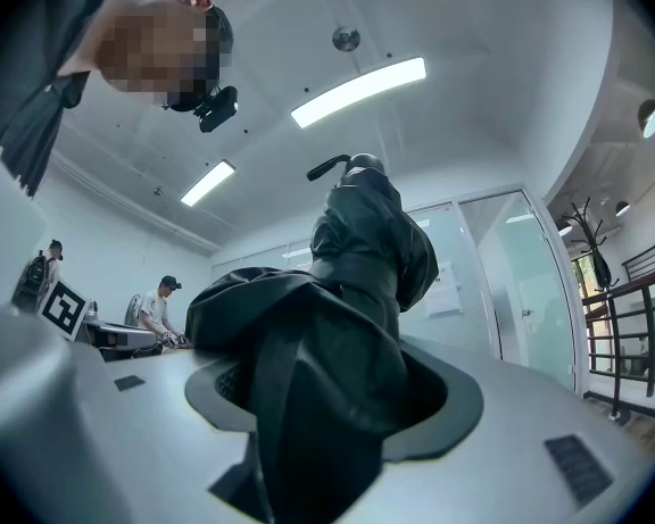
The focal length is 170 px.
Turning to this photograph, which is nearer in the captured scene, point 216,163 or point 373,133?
point 373,133

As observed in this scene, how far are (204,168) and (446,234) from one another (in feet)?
12.297

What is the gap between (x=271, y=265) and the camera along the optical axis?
2.443 meters

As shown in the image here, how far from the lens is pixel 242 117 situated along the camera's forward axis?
69.09 inches

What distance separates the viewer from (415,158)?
6.209 ft

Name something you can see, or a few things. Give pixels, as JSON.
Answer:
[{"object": "bunched cloth", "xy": [349, 341]}]

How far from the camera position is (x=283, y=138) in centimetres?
209.8

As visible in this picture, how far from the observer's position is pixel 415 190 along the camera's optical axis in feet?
5.857

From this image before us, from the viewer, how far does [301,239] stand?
2.333 meters

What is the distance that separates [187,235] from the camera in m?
2.786

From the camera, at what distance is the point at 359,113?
5.752ft

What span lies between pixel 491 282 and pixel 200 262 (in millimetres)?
4690

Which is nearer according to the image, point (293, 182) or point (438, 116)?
point (438, 116)

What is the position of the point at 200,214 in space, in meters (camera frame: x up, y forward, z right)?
(0.980, 3.104, -2.698)

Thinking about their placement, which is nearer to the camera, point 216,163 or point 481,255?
point 481,255

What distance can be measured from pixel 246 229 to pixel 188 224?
1592 mm

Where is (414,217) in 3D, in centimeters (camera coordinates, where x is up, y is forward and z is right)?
(47.8, 171.1, 95.0)

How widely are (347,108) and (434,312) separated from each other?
2531mm
